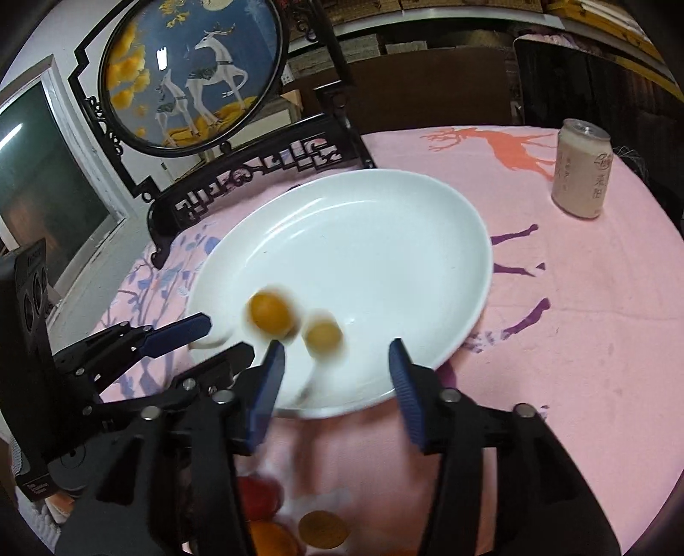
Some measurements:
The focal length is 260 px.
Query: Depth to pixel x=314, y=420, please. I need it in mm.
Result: 147
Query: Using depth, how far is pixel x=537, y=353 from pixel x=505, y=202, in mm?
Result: 160
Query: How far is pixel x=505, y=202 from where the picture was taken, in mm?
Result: 217
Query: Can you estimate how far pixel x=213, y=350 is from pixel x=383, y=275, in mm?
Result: 145
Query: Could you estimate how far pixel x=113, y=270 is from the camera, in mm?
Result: 878
